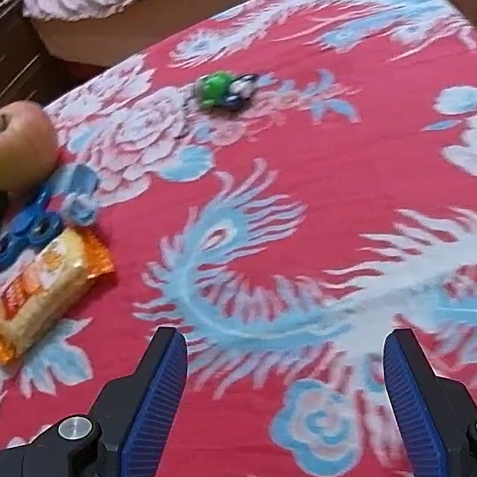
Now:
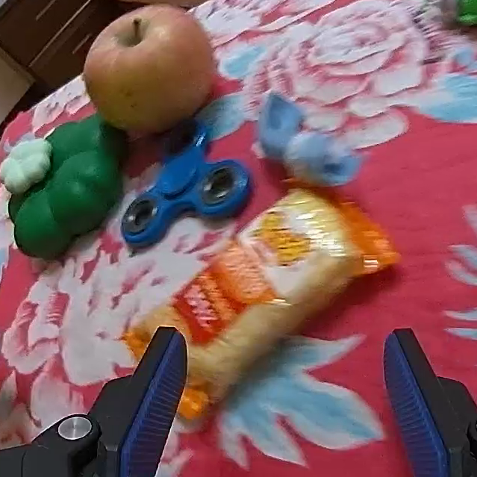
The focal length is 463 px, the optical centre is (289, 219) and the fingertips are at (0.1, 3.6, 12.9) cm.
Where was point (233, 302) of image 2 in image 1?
[25, 294]
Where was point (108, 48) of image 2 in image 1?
out of view
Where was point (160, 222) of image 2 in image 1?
[12, 251]
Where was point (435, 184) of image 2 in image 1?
[151, 223]
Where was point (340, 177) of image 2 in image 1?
[87, 221]
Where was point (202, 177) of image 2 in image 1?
[36, 222]
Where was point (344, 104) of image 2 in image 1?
[123, 171]
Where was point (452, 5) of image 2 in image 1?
[200, 93]
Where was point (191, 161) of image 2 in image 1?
[32, 211]
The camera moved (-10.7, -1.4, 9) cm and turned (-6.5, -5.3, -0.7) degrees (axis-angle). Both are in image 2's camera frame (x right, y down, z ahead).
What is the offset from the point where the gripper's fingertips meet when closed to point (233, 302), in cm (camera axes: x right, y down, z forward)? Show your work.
Same point in image 1: (25, 294)
Lens distortion: too large to triangulate
Depth by eye: about 15.1 cm
Right of the camera = (x - centre x) * depth / focal length = (233 - 289) * 15.1 / 463 = -1.8 cm
Down from the camera = (y - centre y) * depth / focal length = (302 - 219) * 15.1 / 463 = 2.7 cm
From the fingertips = (right, down, depth) - fingertips = (-1.8, 2.7, 15.1) - (0.1, 3.6, 12.9) = (-1.9, -0.9, 2.2) cm
If I closed now, would that point be between the fingertips? no
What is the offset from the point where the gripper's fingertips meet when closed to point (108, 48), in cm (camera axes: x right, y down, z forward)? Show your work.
Same point in image 1: out of view, so can't triangulate
Depth by eye: about 21.1 cm
Right of the camera: about -9.2 cm
Down from the camera: about -8.7 cm
From the fingertips = (right, down, depth) - fingertips = (-9.2, -8.7, 21.1) - (0.1, 3.6, 12.9) = (-9.3, -12.3, 8.2) cm
If I closed now, would that point be between the fingertips? no
